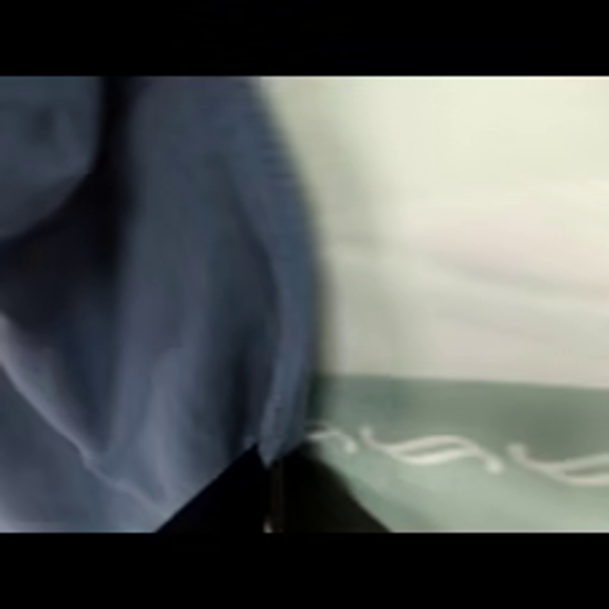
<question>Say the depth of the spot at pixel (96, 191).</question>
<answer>Looks like 16.3 cm.</answer>
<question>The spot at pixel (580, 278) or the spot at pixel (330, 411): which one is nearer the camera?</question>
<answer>The spot at pixel (580, 278) is the nearer one.</answer>
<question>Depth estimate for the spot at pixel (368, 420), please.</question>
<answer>I'd say 16.0 cm.</answer>
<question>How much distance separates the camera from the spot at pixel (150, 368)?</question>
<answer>Roughly 18.6 cm.</answer>
